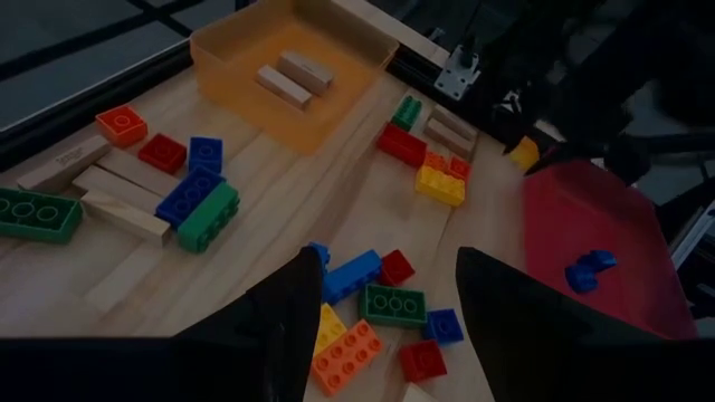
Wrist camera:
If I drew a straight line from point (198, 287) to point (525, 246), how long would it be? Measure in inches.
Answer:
Roughly 16 inches
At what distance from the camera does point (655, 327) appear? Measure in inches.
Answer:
Roughly 17 inches
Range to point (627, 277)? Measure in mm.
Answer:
Roughly 523 millimetres
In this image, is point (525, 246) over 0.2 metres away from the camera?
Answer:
Yes
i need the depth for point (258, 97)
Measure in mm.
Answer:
Roughly 407 millimetres
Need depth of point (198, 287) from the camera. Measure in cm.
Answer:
Roughly 32 centimetres
